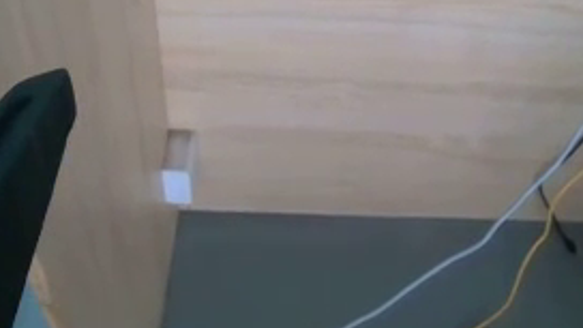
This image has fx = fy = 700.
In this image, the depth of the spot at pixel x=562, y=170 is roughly 112.8 centimeters.
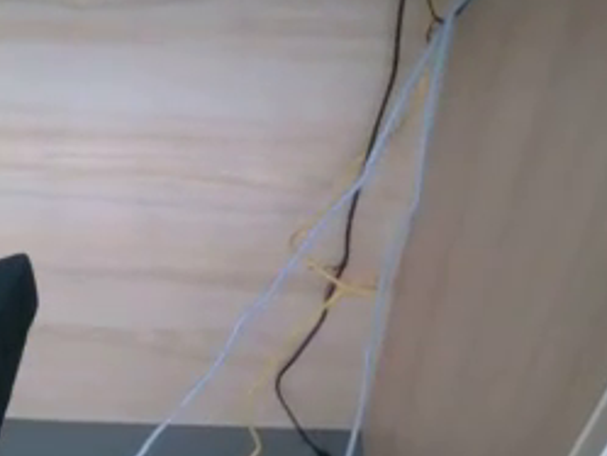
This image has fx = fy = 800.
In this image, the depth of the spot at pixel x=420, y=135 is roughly 83.6 centimeters.
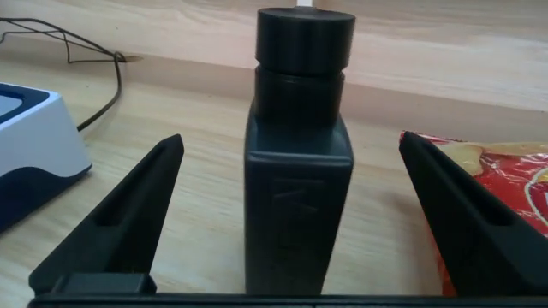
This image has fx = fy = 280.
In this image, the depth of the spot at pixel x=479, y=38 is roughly 34.6 centimeters.
